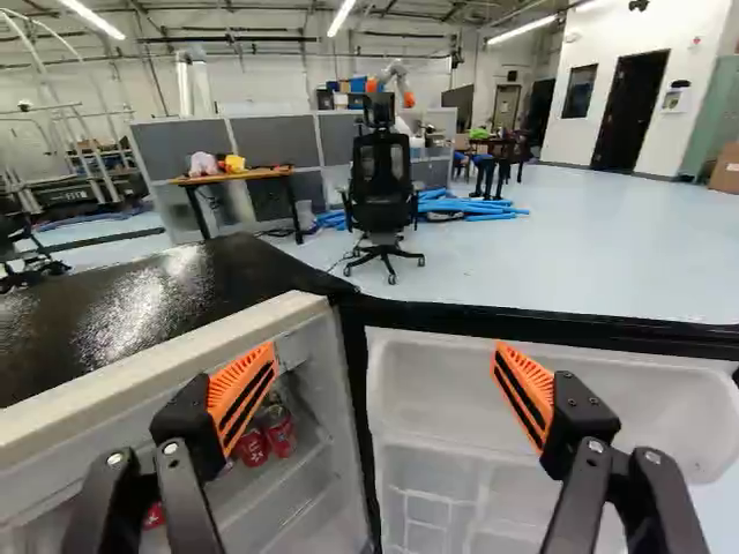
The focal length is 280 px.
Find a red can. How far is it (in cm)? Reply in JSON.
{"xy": [278, 420], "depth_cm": 53.6}
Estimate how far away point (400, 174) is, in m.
1.783
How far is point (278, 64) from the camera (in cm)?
600.4
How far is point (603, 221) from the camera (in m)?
3.026
